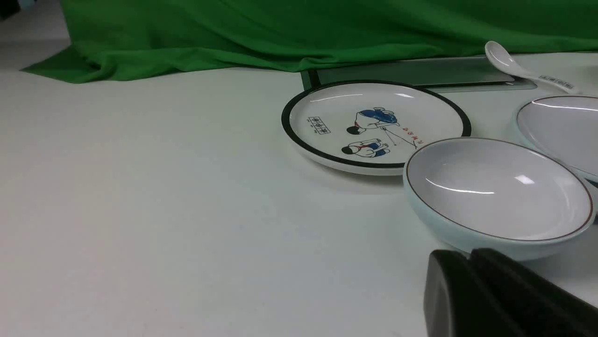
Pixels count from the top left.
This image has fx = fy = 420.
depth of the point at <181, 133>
17.9 in

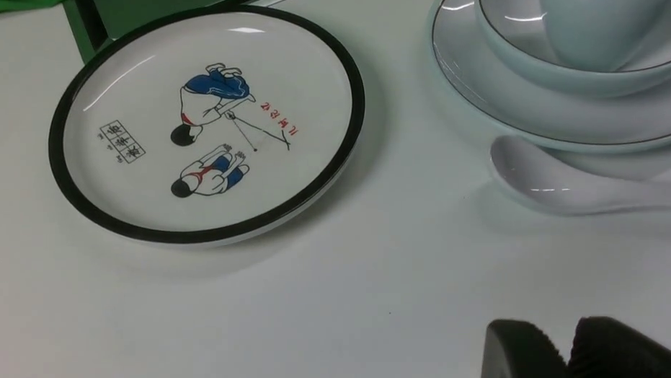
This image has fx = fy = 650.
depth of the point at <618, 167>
14.5 in

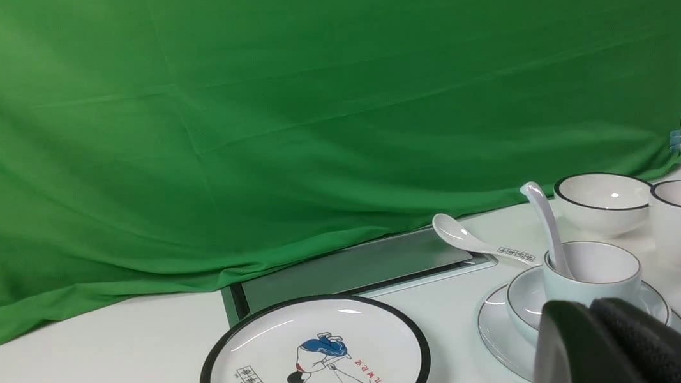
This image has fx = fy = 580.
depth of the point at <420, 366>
18.1 in

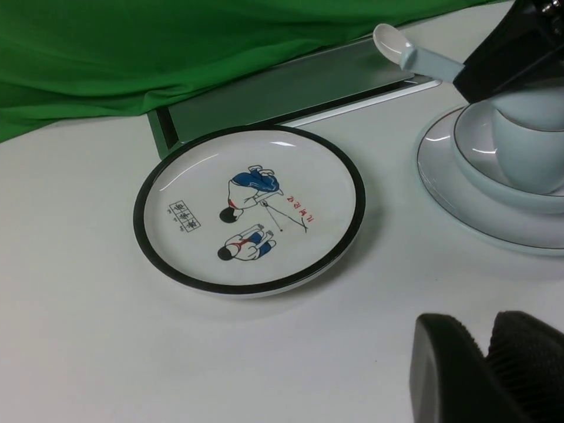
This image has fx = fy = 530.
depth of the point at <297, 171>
18.5 in

